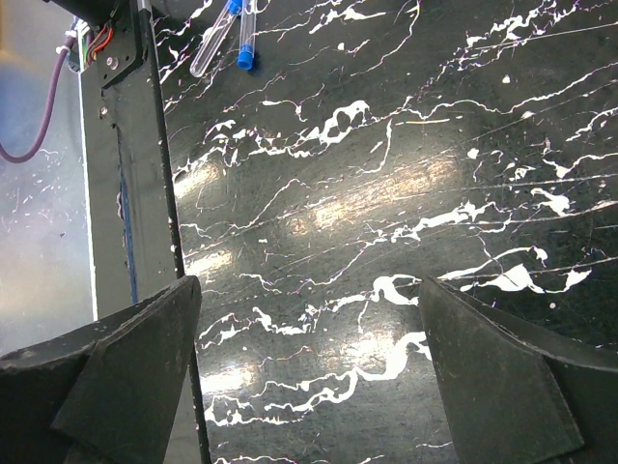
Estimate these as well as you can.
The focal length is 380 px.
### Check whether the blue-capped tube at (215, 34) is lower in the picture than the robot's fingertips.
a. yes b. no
b. no

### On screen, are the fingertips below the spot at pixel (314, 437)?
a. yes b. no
b. no

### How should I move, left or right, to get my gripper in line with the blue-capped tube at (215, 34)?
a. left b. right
a. left

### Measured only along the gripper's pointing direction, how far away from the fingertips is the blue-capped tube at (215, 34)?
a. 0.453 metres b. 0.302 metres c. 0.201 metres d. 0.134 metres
b. 0.302 metres

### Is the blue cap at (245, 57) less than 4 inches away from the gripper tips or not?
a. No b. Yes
a. No

